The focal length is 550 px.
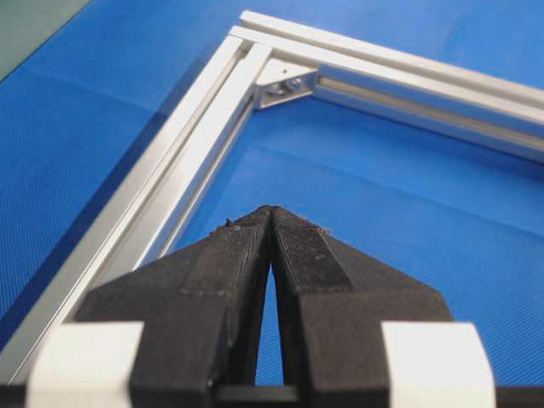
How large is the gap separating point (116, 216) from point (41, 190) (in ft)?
0.212

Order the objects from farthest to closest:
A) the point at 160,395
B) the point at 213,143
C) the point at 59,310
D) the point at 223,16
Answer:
the point at 223,16
the point at 213,143
the point at 59,310
the point at 160,395

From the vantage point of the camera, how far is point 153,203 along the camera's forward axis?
9.99 inches

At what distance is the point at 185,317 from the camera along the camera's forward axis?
7.0cm

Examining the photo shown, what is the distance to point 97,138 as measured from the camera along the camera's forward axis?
0.309 metres

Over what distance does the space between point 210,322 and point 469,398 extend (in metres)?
0.032

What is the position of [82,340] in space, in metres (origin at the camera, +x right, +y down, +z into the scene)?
(-0.023, 0.016, 0.066)

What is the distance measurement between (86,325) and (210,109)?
0.777 feet

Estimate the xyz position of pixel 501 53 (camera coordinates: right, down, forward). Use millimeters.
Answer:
(164, -107, 390)

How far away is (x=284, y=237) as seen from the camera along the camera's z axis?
11.6 cm

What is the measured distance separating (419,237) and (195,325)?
9.07 inches

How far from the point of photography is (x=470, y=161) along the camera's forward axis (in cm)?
32.1

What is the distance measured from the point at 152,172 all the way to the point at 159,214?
0.025 meters

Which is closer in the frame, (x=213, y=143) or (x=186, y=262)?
(x=186, y=262)

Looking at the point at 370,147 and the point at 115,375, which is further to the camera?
the point at 370,147

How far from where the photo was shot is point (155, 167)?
263mm

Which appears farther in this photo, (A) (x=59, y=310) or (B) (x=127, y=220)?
(B) (x=127, y=220)

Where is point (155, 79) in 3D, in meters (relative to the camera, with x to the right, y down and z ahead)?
(-0.073, -0.079, 0.345)

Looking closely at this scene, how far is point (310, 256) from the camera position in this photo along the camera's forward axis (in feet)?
0.325

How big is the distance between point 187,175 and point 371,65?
13.3 centimetres

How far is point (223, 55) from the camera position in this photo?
0.321 meters

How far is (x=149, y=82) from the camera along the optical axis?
1.124ft

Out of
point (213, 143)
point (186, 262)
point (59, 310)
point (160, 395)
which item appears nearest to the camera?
point (160, 395)
